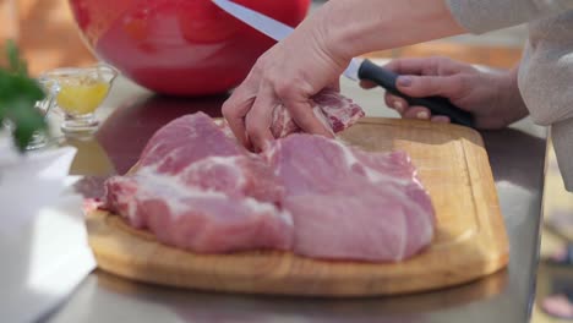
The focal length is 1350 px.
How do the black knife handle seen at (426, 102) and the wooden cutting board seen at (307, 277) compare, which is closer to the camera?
the wooden cutting board
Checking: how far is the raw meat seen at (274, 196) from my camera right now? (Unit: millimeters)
approximately 1116 millimeters
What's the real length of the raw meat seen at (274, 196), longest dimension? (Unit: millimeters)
approximately 269 millimeters
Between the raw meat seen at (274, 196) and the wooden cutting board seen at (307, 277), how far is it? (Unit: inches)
approximately 4 inches
